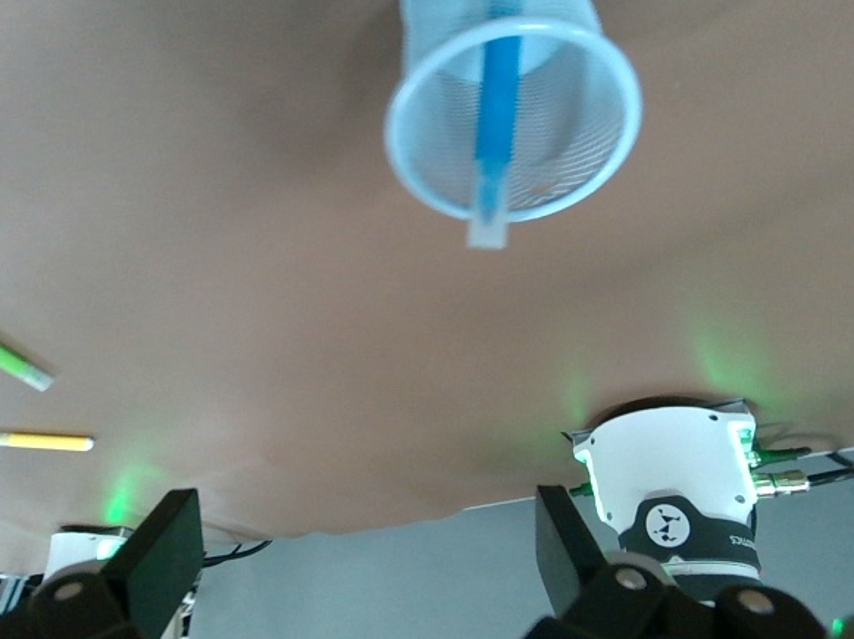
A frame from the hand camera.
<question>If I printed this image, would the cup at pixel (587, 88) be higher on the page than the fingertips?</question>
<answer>Yes.</answer>
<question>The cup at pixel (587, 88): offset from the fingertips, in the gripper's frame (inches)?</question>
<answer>3.4 to the right, 5.2 up and 3.3 forward</answer>
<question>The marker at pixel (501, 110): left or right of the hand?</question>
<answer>right</answer>
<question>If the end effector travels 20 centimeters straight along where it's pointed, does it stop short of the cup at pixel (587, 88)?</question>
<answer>No.</answer>
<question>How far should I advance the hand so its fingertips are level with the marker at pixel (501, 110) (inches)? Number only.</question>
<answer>3.3</answer>
